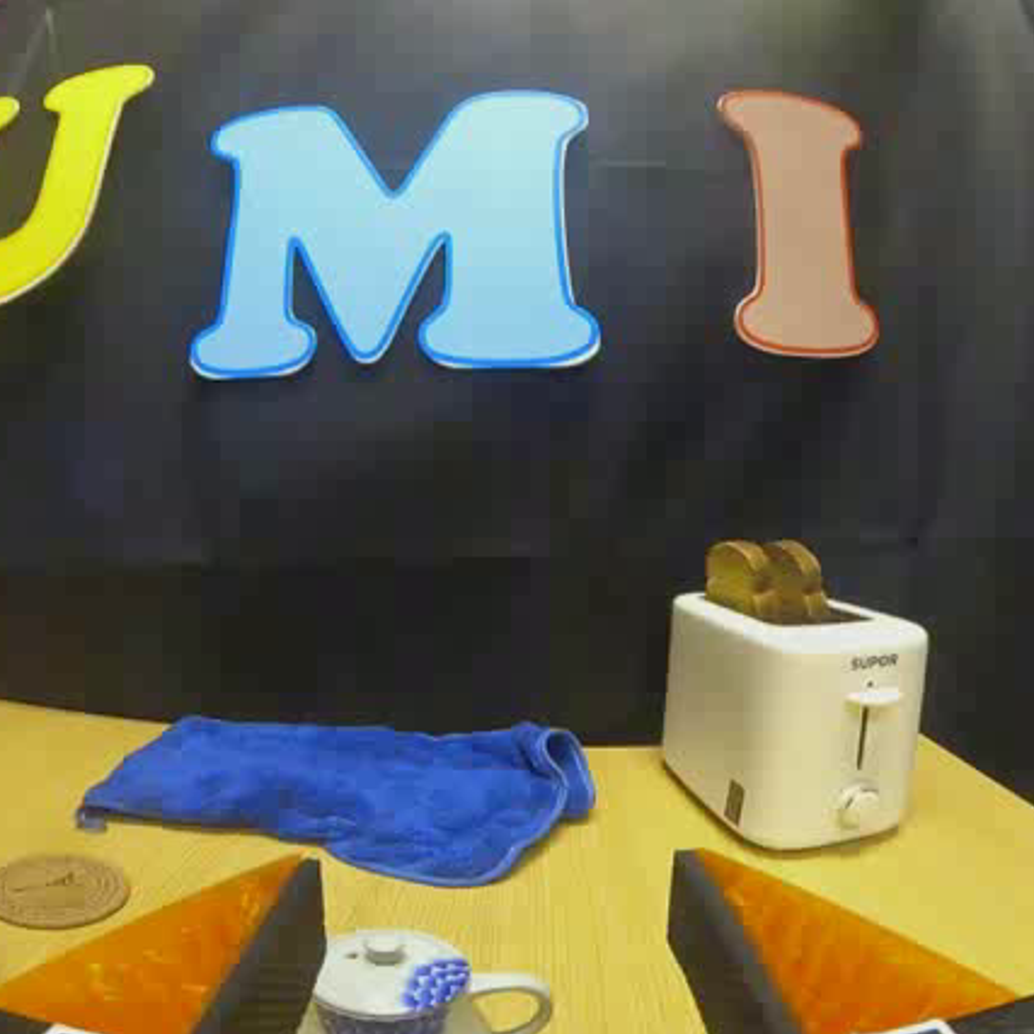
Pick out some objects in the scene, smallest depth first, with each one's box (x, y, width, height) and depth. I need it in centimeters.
1. white toaster: [661, 593, 266, 257], 41.9 cm
2. blue towel: [77, 717, 519, 169], 49.4 cm
3. blue letter M: [189, 92, 412, 286], 64.9 cm

